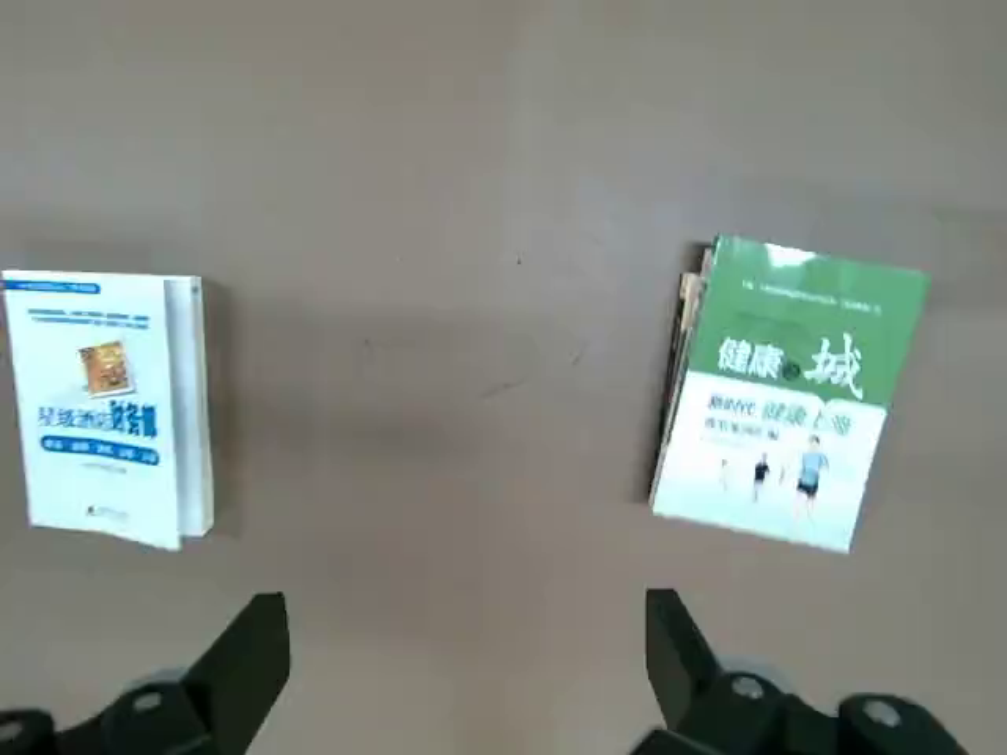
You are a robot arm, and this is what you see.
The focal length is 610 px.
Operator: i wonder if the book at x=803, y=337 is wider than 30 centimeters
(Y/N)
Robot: N.
